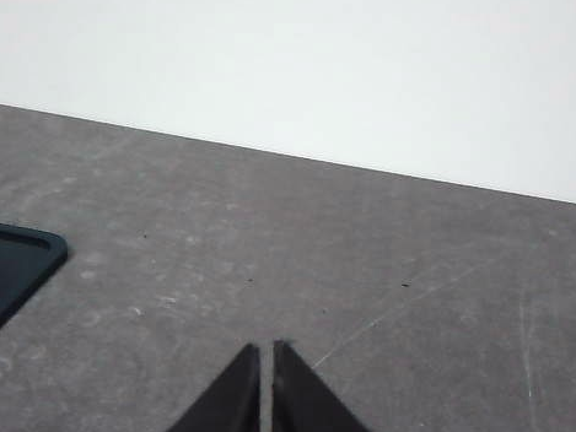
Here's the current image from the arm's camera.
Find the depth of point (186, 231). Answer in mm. 498 mm
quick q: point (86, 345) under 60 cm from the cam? Yes
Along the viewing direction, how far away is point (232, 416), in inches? 3.5 in
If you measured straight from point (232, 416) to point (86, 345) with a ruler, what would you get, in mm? 281 mm
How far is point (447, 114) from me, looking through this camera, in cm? 71.1 cm
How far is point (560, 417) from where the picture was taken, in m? 0.350 m
